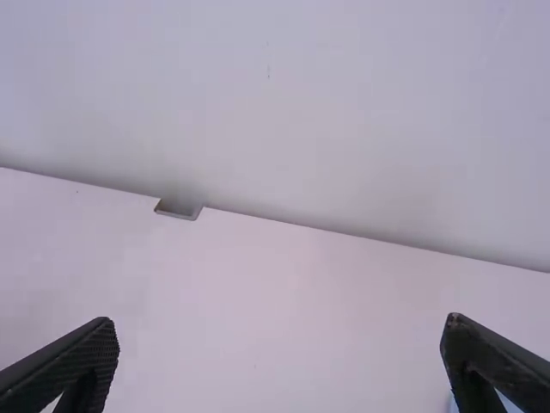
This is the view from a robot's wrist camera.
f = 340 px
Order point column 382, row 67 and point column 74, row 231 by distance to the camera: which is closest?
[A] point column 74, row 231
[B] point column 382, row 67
[B]
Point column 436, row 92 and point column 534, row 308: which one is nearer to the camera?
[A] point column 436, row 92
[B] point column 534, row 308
[A]
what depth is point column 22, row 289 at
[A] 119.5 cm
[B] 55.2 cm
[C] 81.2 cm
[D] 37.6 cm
[D]
